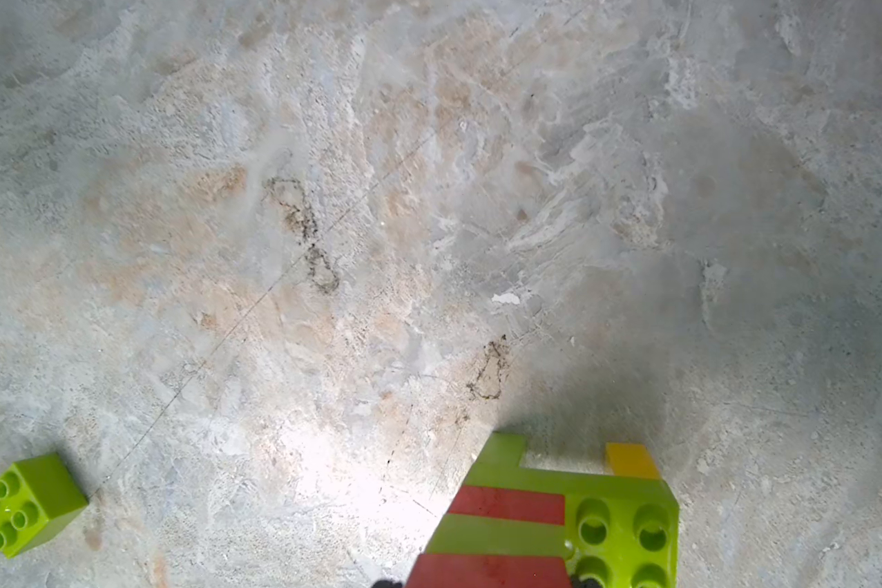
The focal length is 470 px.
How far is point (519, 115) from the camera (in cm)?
19.0
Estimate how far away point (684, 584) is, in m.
0.190
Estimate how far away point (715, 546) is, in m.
0.187
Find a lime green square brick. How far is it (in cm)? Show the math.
Pixel: (30, 504)
Edge pixels: (6, 471), (49, 539)
Apparent size = sqrt((49 - 6)**2 + (539 - 471)**2) = 80 px
Actual size ~ 3.6 cm
Depth = focal length * actual size / apparent size = 470 * 3.6 / 80 = 21.1 cm
